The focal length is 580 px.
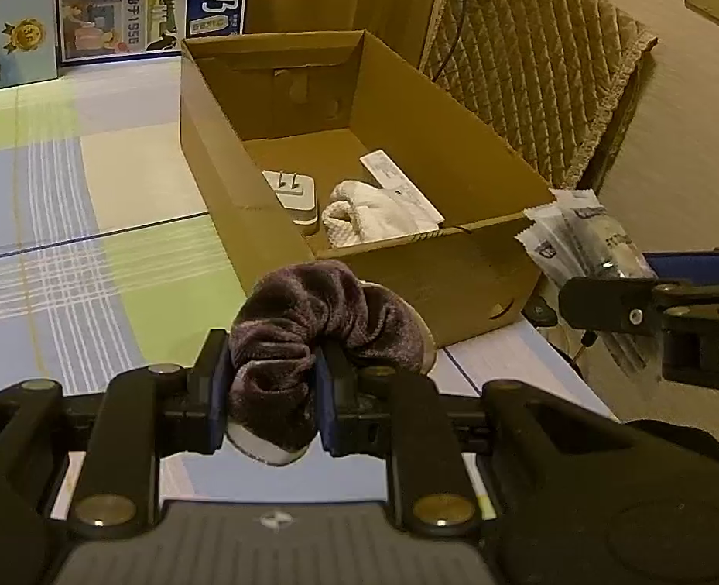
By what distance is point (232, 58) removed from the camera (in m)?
0.542

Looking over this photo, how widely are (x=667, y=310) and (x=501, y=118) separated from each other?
873 millimetres

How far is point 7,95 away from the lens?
60.5cm

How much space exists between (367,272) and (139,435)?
0.893ft

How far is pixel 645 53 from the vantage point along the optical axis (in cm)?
71.6

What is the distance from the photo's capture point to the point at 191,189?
551 millimetres

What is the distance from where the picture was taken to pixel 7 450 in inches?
2.65

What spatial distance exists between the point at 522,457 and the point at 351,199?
34.3 cm

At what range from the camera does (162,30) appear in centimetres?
71.8

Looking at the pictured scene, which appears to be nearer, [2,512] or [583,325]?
[2,512]

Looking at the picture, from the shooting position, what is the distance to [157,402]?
9.5 cm

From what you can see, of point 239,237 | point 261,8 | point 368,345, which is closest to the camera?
point 368,345

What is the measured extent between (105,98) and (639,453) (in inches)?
28.40

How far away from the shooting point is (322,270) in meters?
0.147

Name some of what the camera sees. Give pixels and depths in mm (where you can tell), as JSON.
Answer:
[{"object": "brown velvet scrunchie", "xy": [330, 318], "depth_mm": 145}, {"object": "white cloth", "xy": [368, 209], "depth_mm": 402}, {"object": "white plug adapter", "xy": [295, 194]}, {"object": "open cardboard box", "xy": [446, 279], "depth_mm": 391}]

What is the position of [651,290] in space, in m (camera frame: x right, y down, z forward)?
(0.095, 0.003, 0.172)

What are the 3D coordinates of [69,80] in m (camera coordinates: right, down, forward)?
(-0.381, -0.273, 0.656)

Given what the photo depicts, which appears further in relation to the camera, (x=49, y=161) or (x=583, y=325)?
(x=49, y=161)
